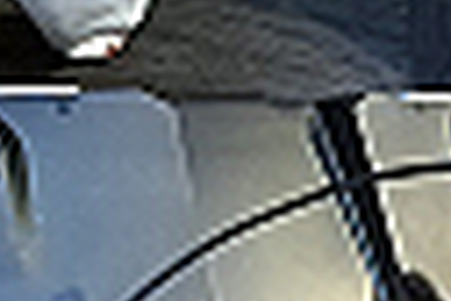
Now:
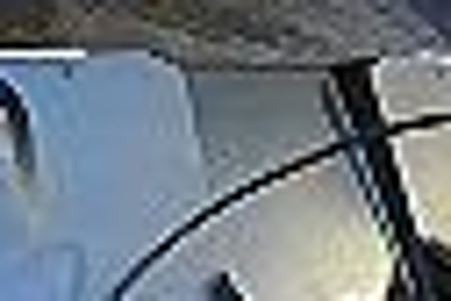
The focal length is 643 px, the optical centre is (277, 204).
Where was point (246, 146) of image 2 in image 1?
[237, 183]
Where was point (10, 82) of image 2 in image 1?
[5, 118]
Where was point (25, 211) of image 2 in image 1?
[19, 246]
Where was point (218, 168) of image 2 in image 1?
[210, 204]
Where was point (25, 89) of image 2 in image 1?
[19, 125]
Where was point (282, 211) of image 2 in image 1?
[269, 247]
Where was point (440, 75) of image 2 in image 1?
[419, 110]
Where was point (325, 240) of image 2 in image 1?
[310, 273]
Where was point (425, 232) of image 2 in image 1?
[409, 269]
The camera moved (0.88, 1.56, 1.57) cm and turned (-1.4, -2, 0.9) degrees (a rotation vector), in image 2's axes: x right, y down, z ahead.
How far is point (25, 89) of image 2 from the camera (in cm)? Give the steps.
In image 1: (19, 125)
Lens distortion: small
Without the rotation = (19, 125) rotated by (1.4, 2, -0.9) degrees = (43, 114)
Disparity in y = 114 - 89 = 25 px
Pixels from centre = 114 - 204 = -90 px
Depth = (focal length * move down - pixels from centre * move ahead) / disparity = (643 * 1.56 - (-90) * 1.57) / 25 = (1003.08 - (-141.3)) / 25 = 1144.38 / 25 = 45.8 cm
